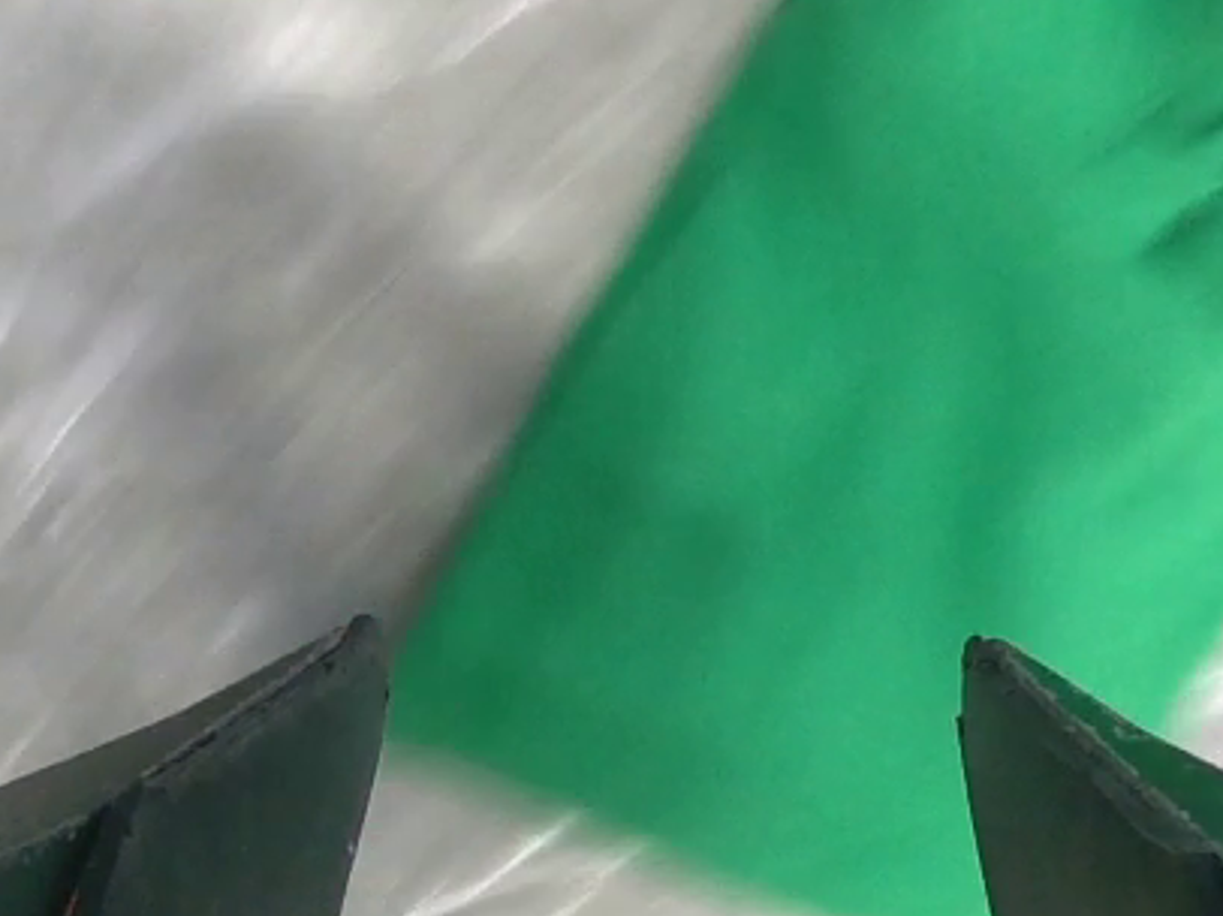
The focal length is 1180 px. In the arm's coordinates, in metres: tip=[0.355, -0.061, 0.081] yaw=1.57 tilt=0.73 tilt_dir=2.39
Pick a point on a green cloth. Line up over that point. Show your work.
Green cloth: pixel (1119, 79)
Where the gripper would land: (478, 495)
Offset right in the image ≈ 0.132 m
Offset up in the image ≈ 0.067 m
Image right, in the arm's axes = (cos(yaw), sin(yaw)) = (cos(1.57), sin(1.57)) = (0.001, 1.000)
Image up, in the arm's axes = (-sin(yaw), cos(yaw)) = (-1.000, 0.001)
Move = offset right × image right + offset up × image up = 0.132 × (0.001, 1.000) + 0.067 × (-1.000, 0.001) = (-0.067, 0.132) m
Target = tip + move = (0.355, -0.061) + (-0.067, 0.132) = (0.288, 0.071) m
Length of the move = √((-0.067)² + 0.132²) = 0.148 m
Lined up before the move (within 0.02 m)? 0.148 ≥ 0.02, so no
